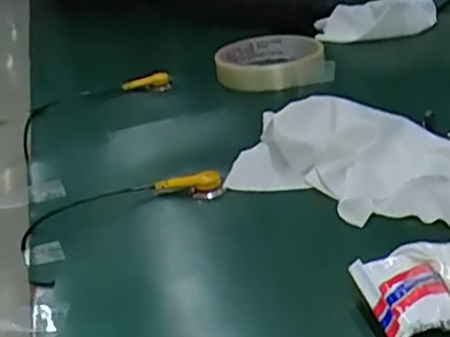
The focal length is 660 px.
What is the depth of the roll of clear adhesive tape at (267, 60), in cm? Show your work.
Edge pixels: (216, 73), (334, 63)
Actual span: about 10.4 cm
Span in the image = sqrt((334 - 216)^2 + (73 - 63)^2) = 118 px
Depth = focal length * actual span / span in the image = 660 * 10.4 / 118 = 58.2 cm
